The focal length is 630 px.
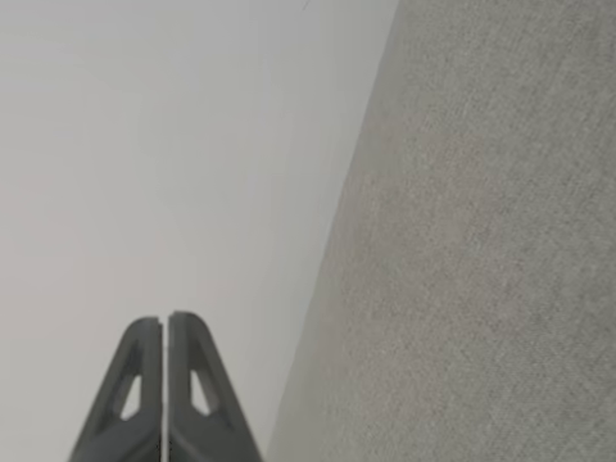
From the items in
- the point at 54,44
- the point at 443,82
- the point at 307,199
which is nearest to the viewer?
the point at 443,82

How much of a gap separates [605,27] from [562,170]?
0.045 metres

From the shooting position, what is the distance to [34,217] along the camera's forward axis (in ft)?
1.770

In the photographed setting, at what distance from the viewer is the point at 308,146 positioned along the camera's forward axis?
0.609 m

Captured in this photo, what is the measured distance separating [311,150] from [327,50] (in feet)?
0.303

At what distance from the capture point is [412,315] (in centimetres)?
31.3

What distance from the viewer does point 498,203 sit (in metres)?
0.258

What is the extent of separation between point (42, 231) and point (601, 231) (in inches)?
18.47

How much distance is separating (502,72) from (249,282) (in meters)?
0.407

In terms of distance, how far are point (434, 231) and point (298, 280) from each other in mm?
354

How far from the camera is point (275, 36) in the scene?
0.560 meters

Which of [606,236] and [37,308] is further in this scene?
[37,308]

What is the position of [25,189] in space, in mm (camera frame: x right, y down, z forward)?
(-251, -37, 528)

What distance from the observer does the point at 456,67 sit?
0.989 ft

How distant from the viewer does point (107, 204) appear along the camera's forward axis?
21.93 inches

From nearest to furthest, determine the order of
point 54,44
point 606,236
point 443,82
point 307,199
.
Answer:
point 606,236, point 443,82, point 54,44, point 307,199

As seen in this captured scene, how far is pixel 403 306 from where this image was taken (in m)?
0.323

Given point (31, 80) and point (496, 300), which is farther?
point (31, 80)

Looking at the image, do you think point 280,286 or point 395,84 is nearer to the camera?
point 395,84

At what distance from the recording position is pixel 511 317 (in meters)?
0.245

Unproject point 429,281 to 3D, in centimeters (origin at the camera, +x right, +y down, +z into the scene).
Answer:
(5.2, 2.3, 30.3)

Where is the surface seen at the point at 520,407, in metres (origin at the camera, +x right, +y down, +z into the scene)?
(0.069, 0.060, 0.235)
